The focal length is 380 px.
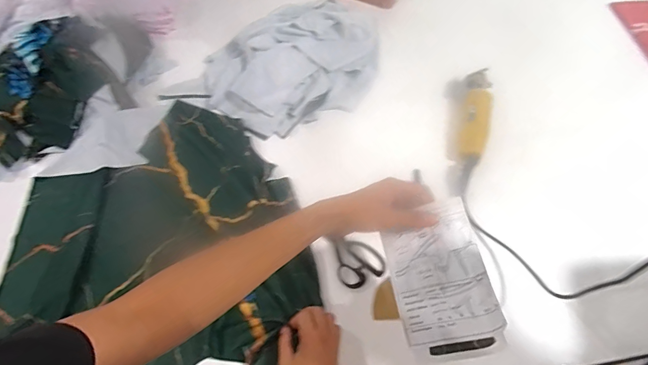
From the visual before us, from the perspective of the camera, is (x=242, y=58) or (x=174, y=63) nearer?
(x=242, y=58)

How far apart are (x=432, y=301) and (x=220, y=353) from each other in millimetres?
353

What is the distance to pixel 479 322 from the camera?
0.441 m

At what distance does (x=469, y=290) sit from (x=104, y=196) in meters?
0.700

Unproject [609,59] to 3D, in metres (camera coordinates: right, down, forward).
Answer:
(0.764, -0.329, 0.983)

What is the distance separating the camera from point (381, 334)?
63.0cm

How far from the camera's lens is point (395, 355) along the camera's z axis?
2.003ft

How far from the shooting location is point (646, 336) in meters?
0.613

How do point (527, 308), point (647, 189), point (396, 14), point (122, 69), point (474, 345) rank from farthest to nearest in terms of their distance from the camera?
point (396, 14)
point (122, 69)
point (647, 189)
point (527, 308)
point (474, 345)

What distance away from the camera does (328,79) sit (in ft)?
2.951

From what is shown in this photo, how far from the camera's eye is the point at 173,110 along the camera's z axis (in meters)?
0.878

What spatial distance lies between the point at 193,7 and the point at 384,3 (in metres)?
0.545

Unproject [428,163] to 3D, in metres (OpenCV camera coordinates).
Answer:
(0.225, -0.041, 0.808)

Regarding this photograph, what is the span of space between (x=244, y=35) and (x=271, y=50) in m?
0.093

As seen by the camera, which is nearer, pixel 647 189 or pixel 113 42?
pixel 647 189

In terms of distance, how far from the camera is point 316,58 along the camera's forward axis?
90.1 cm

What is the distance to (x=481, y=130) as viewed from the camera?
0.796m

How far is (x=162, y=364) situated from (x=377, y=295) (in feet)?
1.167

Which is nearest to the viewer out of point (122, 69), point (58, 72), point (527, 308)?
point (527, 308)

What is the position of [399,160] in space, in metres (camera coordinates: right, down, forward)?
(0.163, -0.048, 0.818)

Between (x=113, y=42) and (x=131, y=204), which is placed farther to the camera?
(x=113, y=42)

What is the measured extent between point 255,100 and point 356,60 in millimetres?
271

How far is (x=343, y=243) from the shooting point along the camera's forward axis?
698 mm
